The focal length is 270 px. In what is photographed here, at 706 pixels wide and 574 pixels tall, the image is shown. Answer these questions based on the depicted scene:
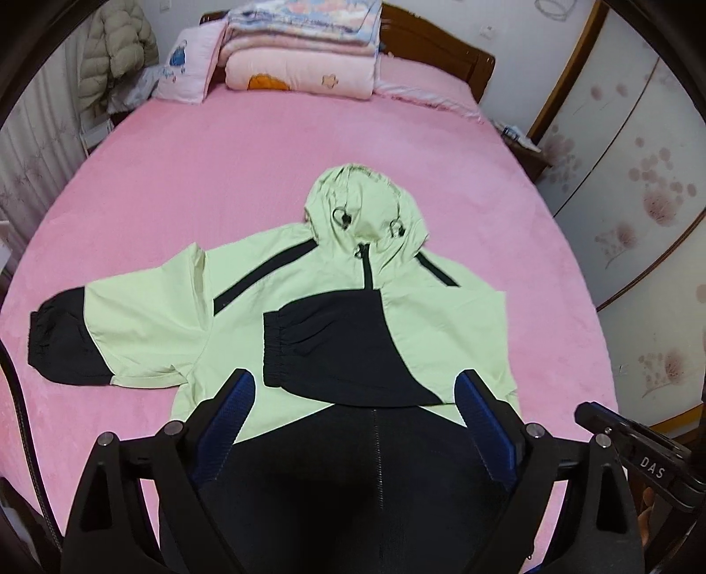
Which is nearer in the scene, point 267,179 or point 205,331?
point 205,331

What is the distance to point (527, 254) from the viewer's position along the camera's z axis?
615 millimetres

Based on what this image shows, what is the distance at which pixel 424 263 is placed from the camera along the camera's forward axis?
0.488m

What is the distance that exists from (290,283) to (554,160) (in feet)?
6.591

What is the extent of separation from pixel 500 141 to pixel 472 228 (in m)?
0.871

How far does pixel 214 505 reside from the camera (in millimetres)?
231

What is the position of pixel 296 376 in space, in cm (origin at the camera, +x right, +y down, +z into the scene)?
(-7.4, 10.4, 34.7)

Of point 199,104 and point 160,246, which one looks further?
point 199,104

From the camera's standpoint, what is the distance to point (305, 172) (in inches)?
23.23

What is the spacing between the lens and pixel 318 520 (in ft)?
0.820

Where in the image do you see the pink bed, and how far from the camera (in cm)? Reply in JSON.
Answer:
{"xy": [199, 177], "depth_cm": 52.3}

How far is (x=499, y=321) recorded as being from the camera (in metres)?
0.462

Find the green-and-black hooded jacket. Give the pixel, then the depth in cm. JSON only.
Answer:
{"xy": [344, 309], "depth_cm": 41.0}

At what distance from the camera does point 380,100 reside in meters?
0.974

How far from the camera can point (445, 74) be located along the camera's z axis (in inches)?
41.97

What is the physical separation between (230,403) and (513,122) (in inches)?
87.72

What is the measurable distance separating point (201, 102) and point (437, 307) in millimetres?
1119

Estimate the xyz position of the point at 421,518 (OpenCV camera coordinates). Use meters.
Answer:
(0.094, 0.295, 0.269)

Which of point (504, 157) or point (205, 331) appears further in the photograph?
point (504, 157)
